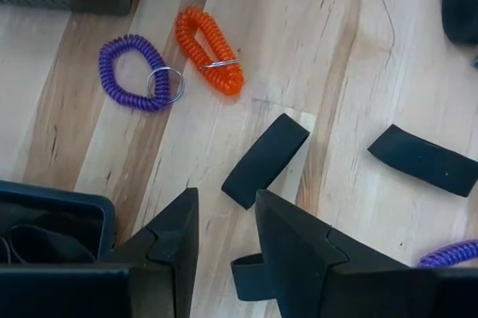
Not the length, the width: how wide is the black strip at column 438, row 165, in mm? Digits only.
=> 19
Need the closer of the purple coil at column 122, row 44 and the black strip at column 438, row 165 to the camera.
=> black strip
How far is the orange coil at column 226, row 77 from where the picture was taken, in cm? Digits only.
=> 17.9
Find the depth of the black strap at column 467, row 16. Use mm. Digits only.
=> 172
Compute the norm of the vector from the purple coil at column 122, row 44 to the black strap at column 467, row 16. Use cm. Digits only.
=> 20.5
